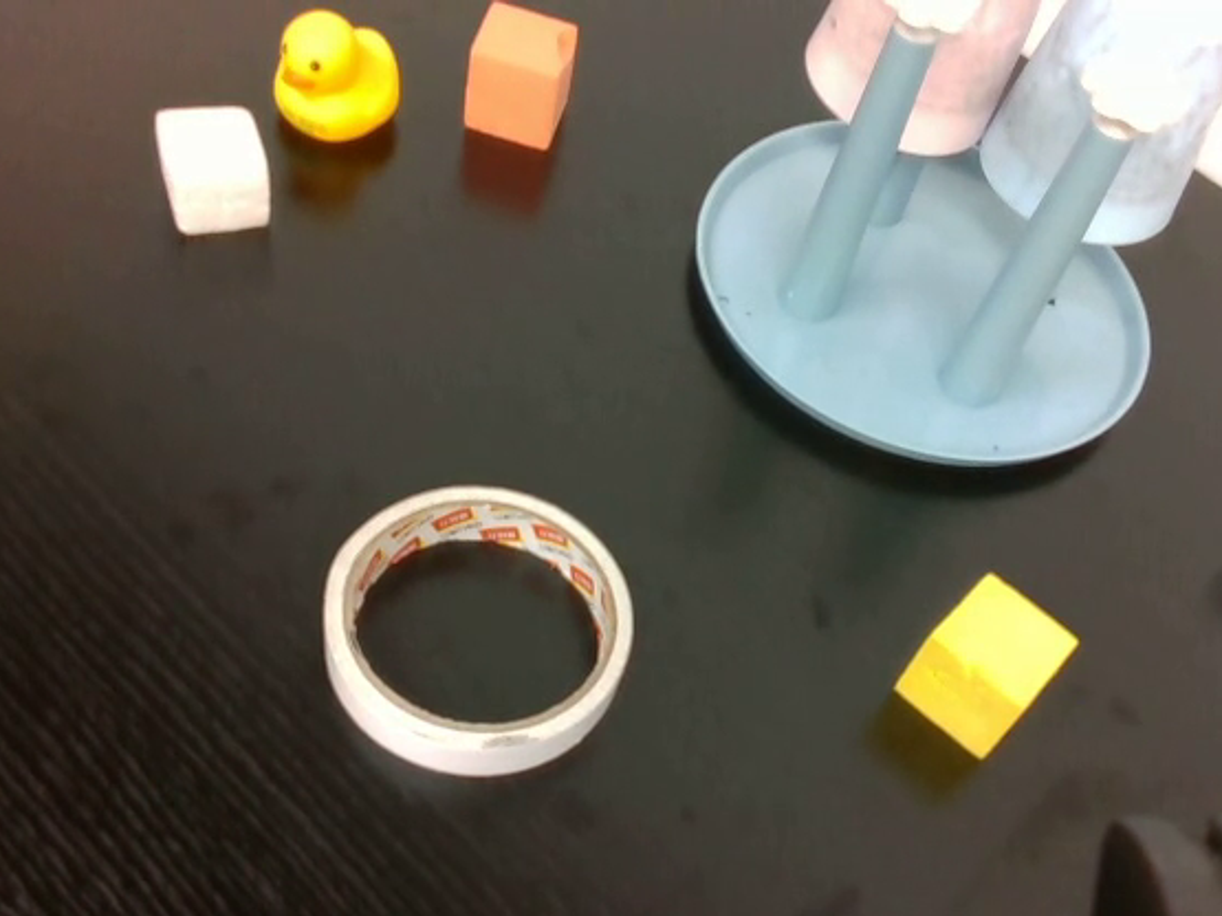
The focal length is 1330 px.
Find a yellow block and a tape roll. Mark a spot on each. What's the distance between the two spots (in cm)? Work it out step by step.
Yellow block: at (998, 650), depth ≈ 37.0 cm
Tape roll: at (450, 516), depth ≈ 37.4 cm
Offset across the image ≈ 15.7 cm
Depth offset = 37.4 − 37.0 = 0.4 cm
Straight-line distance = √(offset across the image² + depth offset²) = √(15.7² + 0.4²) = 15.7 cm
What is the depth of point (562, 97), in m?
0.487
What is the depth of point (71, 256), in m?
0.415
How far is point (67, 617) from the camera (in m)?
0.349
